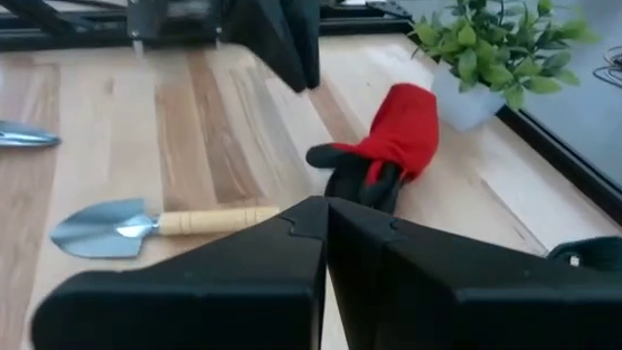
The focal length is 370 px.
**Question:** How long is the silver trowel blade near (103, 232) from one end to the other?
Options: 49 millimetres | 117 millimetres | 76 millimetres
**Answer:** 76 millimetres

